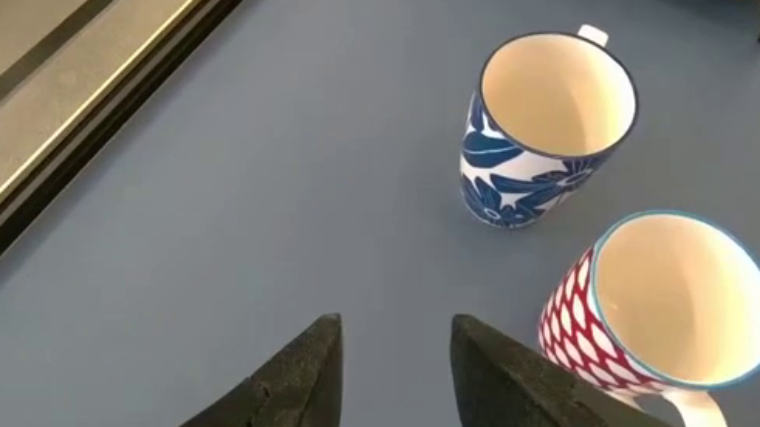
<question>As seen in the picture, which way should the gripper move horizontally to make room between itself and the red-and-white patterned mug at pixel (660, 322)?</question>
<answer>left</answer>
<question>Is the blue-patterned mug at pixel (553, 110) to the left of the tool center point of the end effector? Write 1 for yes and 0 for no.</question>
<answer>0</answer>
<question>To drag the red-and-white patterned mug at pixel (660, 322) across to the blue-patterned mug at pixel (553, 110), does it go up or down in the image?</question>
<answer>up</answer>
